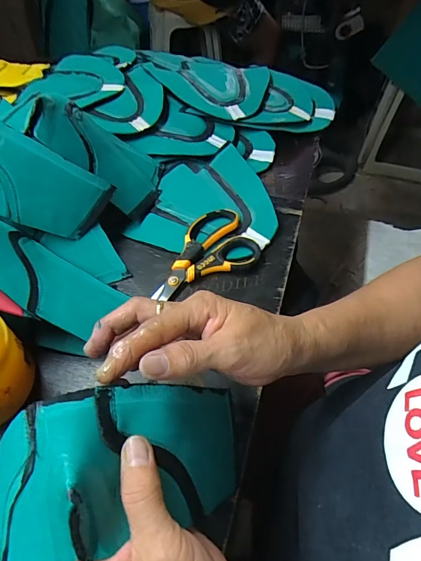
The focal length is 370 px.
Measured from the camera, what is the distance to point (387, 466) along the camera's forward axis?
0.212 meters

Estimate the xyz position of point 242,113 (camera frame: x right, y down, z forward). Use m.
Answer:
(0.047, -0.251, 0.581)

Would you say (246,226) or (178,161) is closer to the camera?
(246,226)

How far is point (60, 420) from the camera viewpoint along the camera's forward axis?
0.197 metres

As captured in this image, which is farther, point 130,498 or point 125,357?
point 125,357

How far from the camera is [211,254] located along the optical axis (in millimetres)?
435

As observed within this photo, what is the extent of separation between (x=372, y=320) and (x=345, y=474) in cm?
11.7

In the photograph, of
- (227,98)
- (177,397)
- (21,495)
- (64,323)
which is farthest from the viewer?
(227,98)

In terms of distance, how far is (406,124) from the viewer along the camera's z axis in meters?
1.799

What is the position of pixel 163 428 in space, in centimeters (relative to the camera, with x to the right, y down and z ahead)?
(-2.9, 9.2, 22.7)

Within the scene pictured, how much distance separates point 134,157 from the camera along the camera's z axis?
1.655ft

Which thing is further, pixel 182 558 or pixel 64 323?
pixel 64 323

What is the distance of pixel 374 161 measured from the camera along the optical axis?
5.448ft

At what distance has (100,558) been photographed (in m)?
0.178

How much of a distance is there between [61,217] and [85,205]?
1.18 inches

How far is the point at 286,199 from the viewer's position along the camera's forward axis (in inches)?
19.96

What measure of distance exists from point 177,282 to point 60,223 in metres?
0.143

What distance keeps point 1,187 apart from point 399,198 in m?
1.588

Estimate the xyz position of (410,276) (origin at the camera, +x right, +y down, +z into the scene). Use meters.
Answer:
(0.171, -0.003, 0.329)

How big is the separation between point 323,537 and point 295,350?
0.121 metres

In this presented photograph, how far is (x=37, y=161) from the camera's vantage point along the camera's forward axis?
1.277 feet

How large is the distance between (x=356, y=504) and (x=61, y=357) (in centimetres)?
28.1

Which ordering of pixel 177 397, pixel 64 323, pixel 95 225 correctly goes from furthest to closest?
1. pixel 95 225
2. pixel 64 323
3. pixel 177 397
